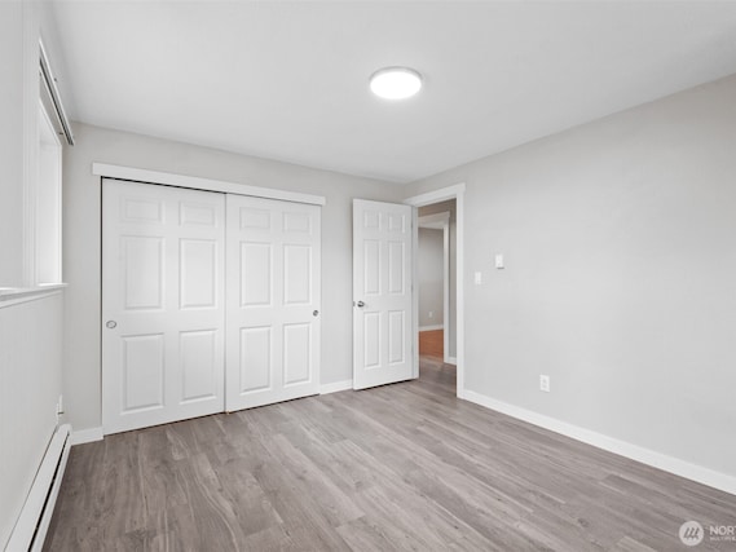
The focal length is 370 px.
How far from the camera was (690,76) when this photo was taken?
210 cm

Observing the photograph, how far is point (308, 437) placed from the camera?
2.87 m

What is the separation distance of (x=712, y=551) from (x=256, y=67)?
3.30 m

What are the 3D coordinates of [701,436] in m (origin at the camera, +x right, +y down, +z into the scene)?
(2.01, 0.96, 2.15)

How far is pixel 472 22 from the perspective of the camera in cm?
171

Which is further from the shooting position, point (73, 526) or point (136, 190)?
point (136, 190)

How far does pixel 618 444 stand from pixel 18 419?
3318 millimetres

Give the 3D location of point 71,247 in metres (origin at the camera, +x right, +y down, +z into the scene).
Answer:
(-2.17, -0.21, 2.84)

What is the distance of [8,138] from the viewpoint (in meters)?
1.34

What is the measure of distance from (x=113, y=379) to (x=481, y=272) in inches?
128

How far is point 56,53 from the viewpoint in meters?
2.03

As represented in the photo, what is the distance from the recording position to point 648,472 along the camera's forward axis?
2.27 m

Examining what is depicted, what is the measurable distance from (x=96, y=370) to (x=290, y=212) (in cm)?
205

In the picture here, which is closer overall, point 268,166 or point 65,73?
point 65,73

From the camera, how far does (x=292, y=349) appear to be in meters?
3.79

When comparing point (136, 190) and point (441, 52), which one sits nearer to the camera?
point (441, 52)

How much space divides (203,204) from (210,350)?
1292mm

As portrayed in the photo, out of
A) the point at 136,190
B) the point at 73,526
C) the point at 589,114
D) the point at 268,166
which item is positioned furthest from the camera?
the point at 268,166

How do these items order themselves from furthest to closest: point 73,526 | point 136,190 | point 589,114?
point 136,190 → point 589,114 → point 73,526

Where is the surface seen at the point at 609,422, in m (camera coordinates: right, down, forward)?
(1.73, 1.04, 2.58)

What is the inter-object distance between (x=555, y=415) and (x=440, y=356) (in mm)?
2986

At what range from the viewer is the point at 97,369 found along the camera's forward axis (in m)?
2.93

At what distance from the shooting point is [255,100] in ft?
8.22
